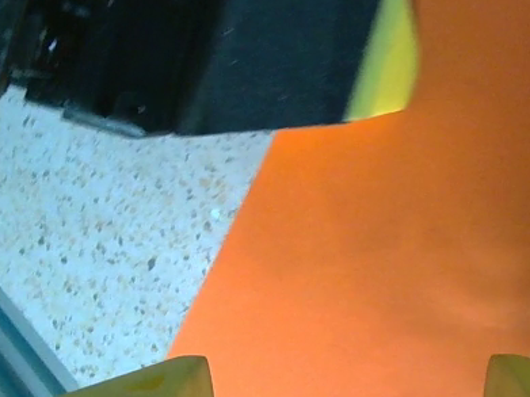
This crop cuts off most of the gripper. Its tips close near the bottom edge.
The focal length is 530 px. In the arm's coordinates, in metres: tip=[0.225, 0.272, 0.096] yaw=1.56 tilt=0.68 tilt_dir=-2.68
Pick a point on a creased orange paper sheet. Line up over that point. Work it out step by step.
Creased orange paper sheet: pixel (401, 247)
Spot straight below the gripper: (437, 324)
Gap right in the image ≈ -0.010 m
Gap up in the image ≈ 0.025 m
Image right, in the arm's axes = (cos(yaw), sin(yaw)) = (cos(1.56), sin(1.56)) = (0.011, 1.000)
Image up, in the arm's axes = (-sin(yaw), cos(yaw)) = (-1.000, 0.011)
Move = gap right · image right + gap up · image up = -0.010 · (0.011, 1.000) + 0.025 · (-1.000, 0.011) = (-0.025, -0.010) m
Goal = tip + move = (0.225, 0.272) + (-0.025, -0.010) = (0.200, 0.262) m
Distance to move = √((-0.025)² + (-0.010)²) = 0.027 m
Lined up before the move (within 0.02 m)? 0.027 ≥ 0.02, so no
